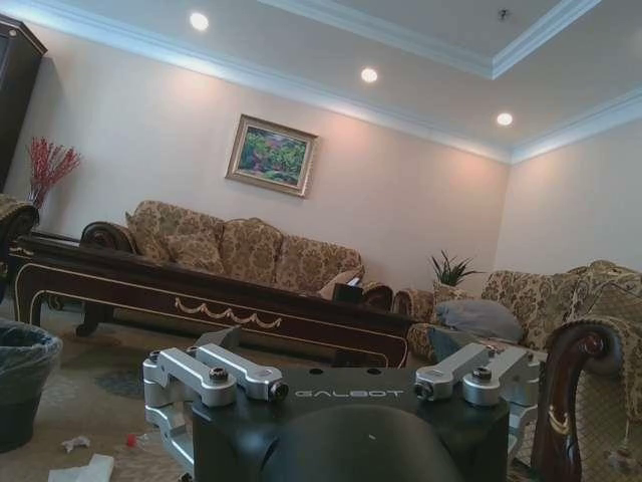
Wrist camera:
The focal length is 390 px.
camera depth of the spot at pixel (620, 175) - 315 centimeters
how much farther the spot at pixel (600, 69) is than the spot at pixel (58, 316) - 41 centimeters
the spot at pixel (522, 103) rearward offset from the spot at pixel (626, 247) - 72 centimeters
the spot at pixel (513, 77) depth - 331 centimeters
the spot at pixel (343, 90) depth - 414 centimeters
